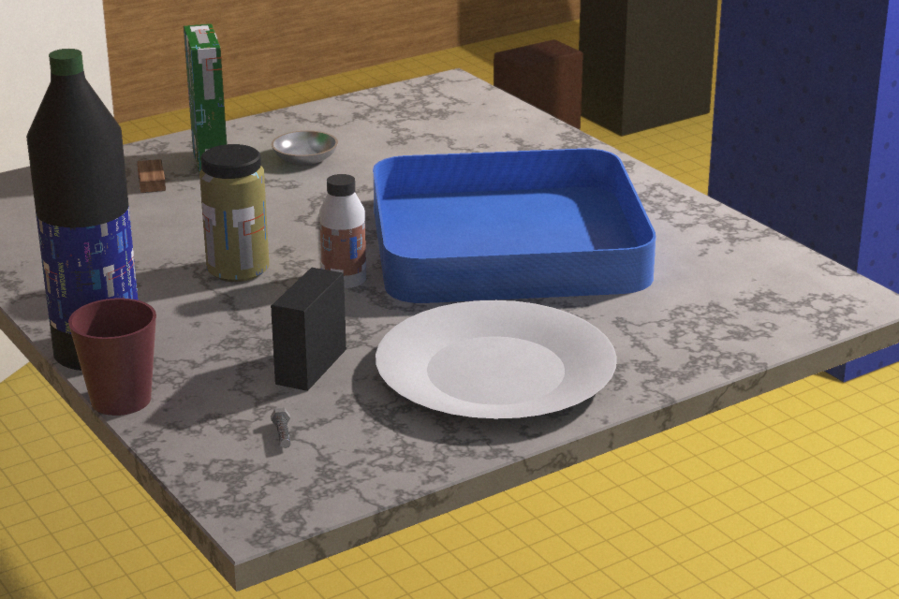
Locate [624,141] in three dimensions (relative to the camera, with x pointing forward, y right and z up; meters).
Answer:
(4.221, 0.426, 0.385)

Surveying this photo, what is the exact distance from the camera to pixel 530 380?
166.8cm

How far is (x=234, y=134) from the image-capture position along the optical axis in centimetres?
224.2

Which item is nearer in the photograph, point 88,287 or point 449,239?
point 88,287

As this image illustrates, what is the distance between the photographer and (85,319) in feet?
5.337

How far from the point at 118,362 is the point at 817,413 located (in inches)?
70.41

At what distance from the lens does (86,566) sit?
8.812 ft

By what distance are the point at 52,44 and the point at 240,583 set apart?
192.4cm

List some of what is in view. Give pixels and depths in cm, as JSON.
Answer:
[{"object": "cup", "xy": [118, 357], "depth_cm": 158.3}]

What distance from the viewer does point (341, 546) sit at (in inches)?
57.92

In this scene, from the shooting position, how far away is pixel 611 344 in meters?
1.699

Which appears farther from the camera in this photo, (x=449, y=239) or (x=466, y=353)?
(x=449, y=239)

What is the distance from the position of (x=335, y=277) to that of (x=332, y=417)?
147mm

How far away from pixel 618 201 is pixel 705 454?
3.377ft

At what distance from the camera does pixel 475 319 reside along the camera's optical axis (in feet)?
5.780

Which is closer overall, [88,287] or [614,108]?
[88,287]

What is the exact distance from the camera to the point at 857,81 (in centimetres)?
295.0

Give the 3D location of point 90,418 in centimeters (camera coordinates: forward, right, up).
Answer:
(164.3, -34.1, -11.3)
